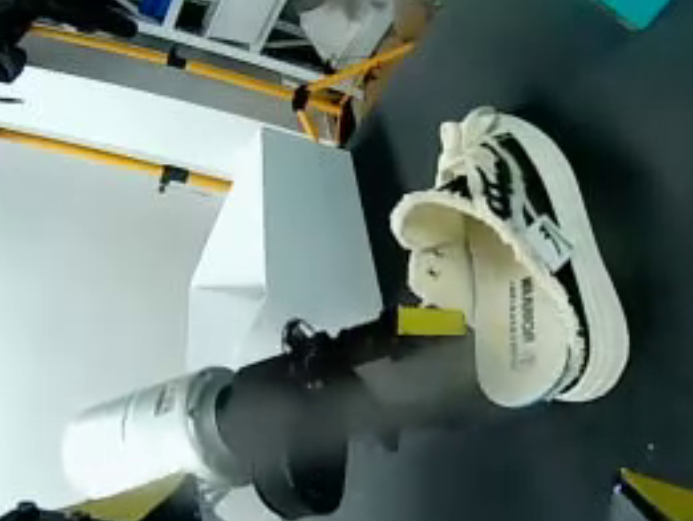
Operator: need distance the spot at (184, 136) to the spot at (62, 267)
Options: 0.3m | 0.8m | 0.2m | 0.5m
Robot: 0.8m
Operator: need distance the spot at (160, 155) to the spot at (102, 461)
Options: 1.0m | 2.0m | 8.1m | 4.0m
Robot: 2.0m
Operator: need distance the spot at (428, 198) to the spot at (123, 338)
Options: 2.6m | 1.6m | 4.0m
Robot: 1.6m
